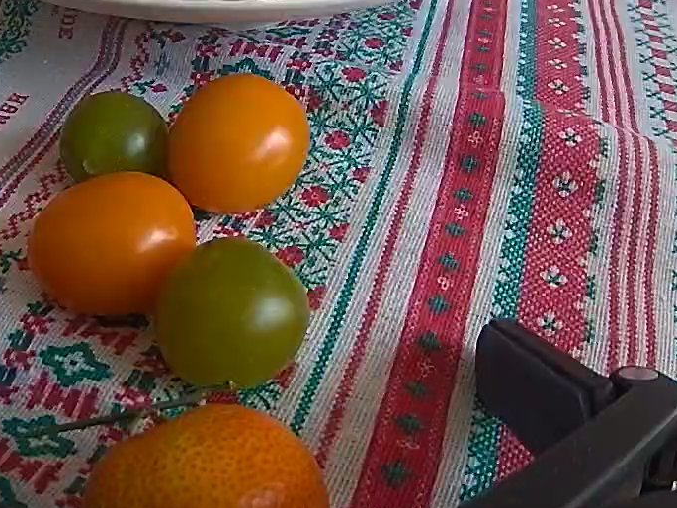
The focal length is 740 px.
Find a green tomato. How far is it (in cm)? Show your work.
Pixel: (233, 309)
Endpoints: (173, 373), (283, 263)
Size in pixels = sqrt((283 - 173)^2 + (373 - 263)^2) = 156 px
Real size: about 3.0 cm
Distance from the camera = focal length * real size / size in pixels = 740 * 3.0 / 156 = 14.2 cm
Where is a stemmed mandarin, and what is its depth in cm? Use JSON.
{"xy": [204, 469], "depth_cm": 9.6}
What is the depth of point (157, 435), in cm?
10.2
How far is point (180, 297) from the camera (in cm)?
13.8
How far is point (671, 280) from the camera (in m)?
0.159
